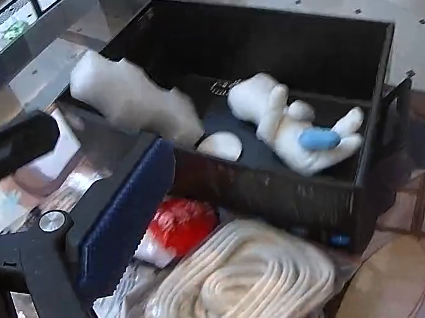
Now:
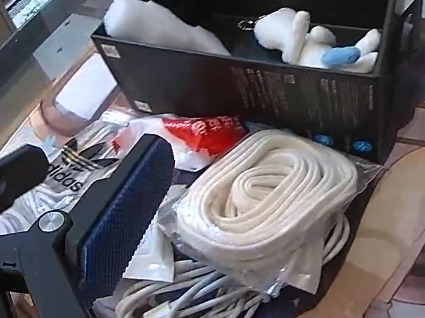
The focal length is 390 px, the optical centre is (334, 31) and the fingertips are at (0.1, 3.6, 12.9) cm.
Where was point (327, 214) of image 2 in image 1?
[302, 317]
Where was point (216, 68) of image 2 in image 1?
[184, 157]
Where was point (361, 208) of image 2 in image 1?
[338, 301]
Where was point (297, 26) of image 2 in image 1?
[274, 103]
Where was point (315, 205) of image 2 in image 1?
[290, 311]
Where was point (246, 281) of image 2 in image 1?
out of view
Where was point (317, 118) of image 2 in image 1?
[292, 212]
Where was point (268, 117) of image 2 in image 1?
[241, 205]
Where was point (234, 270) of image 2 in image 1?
out of view
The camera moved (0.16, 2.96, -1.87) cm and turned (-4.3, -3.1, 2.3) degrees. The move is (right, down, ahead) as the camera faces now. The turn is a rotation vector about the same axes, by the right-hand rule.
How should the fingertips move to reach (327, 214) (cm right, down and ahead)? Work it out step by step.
Match in image 1: (302, 317)
Lens distortion: too large to triangulate
Estimated depth ≈ 15.8 cm
Right of the camera ≈ -0.3 cm
Down from the camera ≈ 8.0 cm
Offset = (right, down, depth) - fingertips = (-0.3, 8.0, 15.8) - (0.1, 3.6, 12.9) = (-0.4, 4.4, 2.9) cm
Would the fingertips close on that exact spot? no
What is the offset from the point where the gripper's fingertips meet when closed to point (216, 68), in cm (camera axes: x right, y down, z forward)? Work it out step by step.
Match in image 1: (184, 157)
Lens distortion: too large to triangulate
Estimated depth ≈ 19.3 cm
Right of the camera ≈ -6.1 cm
Down from the camera ≈ 1.9 cm
Offset = (right, down, depth) - fingertips = (-6.1, 1.9, 19.3) - (0.1, 3.6, 12.9) = (-6.2, -1.7, 6.4) cm
Would the fingertips close on that exact spot? no
